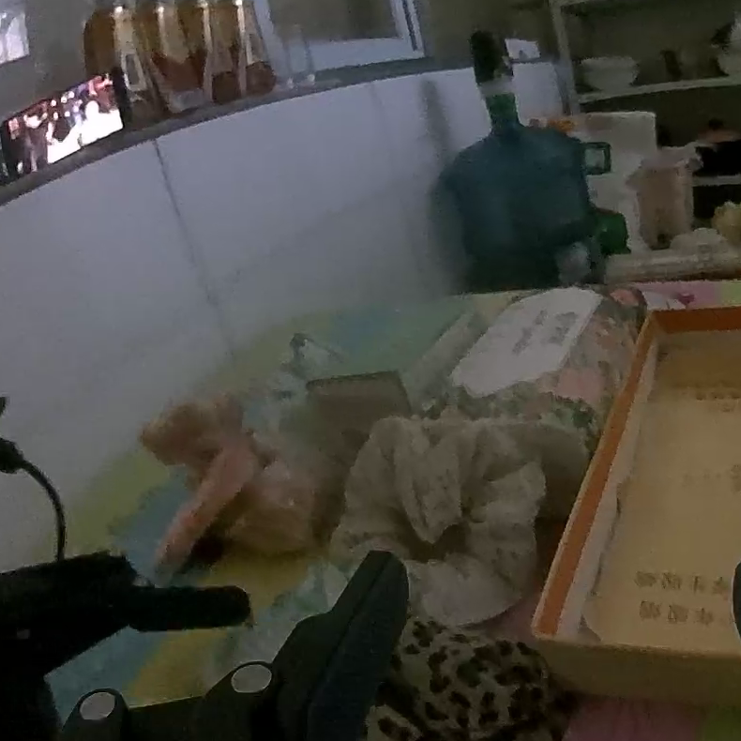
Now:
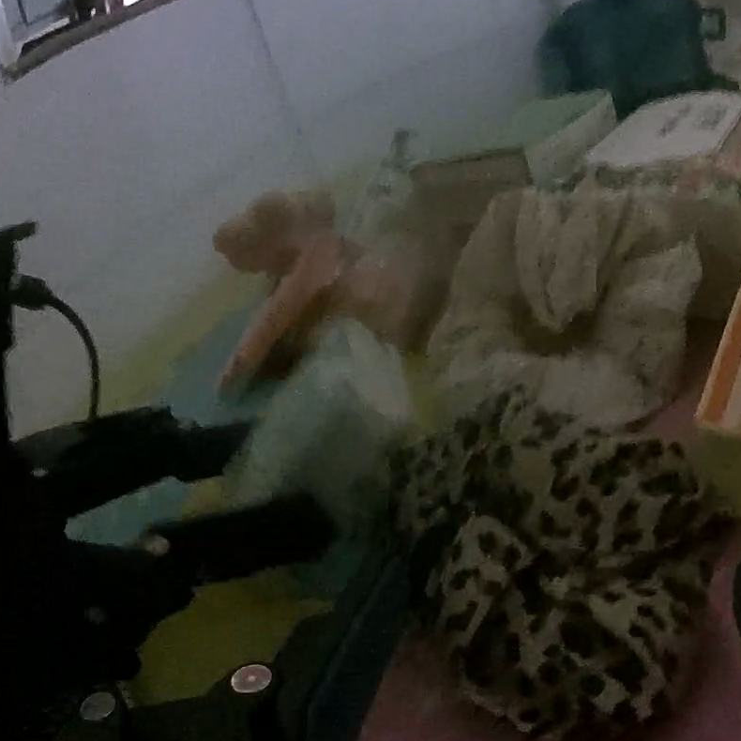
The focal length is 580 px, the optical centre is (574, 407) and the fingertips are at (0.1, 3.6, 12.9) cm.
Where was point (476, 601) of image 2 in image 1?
out of view
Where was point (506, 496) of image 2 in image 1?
[397, 689]
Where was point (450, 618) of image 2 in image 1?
out of view
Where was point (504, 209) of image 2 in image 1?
[384, 435]
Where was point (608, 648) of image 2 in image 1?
out of view
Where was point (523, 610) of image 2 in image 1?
out of view
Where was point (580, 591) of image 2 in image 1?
out of view
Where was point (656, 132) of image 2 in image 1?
[511, 348]
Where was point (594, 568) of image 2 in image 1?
[466, 740]
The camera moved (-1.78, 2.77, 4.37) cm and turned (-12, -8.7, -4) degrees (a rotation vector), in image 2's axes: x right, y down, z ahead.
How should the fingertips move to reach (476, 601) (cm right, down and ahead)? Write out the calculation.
Match in image 1: out of view, so can't triangulate
Depth ≈ 12.0 cm
Right of the camera ≈ -2.1 cm
Down from the camera ≈ 4.2 cm
Offset = (right, down, depth) − fingertips = (-2.1, 4.2, 12.0) − (0.1, 3.6, 12.9) = (-2.2, 0.6, -0.9) cm
Would the fingertips close on that exact spot? maybe
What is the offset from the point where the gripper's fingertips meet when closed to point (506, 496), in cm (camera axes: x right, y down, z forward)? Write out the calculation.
Match in image 1: (397, 689)
Lens distortion: too large to triangulate
Depth ≈ 13.8 cm
Right of the camera = (x − centre x) × depth ÷ focal length = (506 − 574) × 13.8 ÷ 580 = -1.6 cm
Down from the camera = (y − centre y) × depth ÷ focal length = (496 − 407) × 13.8 ÷ 580 = 2.1 cm
Offset = (right, down, depth) − fingertips = (-1.6, 2.1, 13.8) − (0.1, 3.6, 12.9) = (-1.7, -1.5, 0.9) cm
Would the fingertips close on that exact spot? maybe
